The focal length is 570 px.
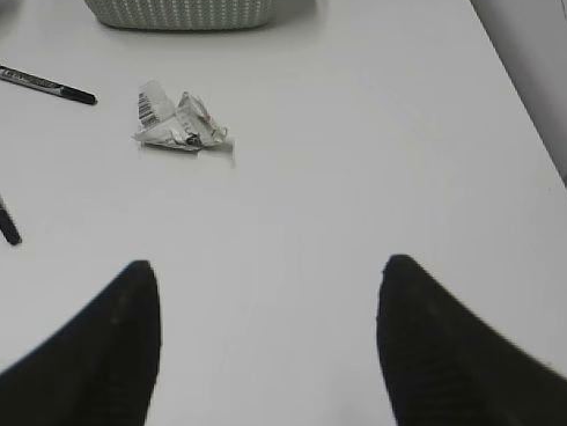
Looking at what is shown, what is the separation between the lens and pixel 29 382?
75mm

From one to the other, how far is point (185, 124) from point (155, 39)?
118mm

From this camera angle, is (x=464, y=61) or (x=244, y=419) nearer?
(x=244, y=419)

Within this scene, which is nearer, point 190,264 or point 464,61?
point 190,264

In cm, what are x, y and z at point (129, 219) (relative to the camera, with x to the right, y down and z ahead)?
(-10.8, 0.4, 39.7)

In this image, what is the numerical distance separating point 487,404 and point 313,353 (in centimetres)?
28.2

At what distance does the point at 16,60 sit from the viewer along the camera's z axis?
1.588 ft

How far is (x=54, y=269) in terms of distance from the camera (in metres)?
0.37

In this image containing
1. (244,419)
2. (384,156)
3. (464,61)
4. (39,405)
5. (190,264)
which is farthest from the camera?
(464,61)

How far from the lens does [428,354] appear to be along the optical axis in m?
0.09

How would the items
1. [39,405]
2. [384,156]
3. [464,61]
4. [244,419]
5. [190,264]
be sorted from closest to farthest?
[39,405], [244,419], [190,264], [384,156], [464,61]

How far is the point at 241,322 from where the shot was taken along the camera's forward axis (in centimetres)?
35.7

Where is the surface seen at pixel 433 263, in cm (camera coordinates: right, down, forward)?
(10.0, 3.4, 38.5)

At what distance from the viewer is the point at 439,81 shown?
1.596 feet

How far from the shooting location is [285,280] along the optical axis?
37.4 cm

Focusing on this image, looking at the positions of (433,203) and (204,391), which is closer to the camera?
(204,391)

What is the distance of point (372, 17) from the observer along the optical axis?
0.53m

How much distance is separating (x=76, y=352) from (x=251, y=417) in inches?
10.28

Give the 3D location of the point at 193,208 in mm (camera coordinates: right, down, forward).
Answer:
(-64, -3, 404)

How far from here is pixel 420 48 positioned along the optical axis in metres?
0.51

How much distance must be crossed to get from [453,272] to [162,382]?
0.20 metres

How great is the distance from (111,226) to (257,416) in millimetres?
162

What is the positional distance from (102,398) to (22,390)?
0.01 meters
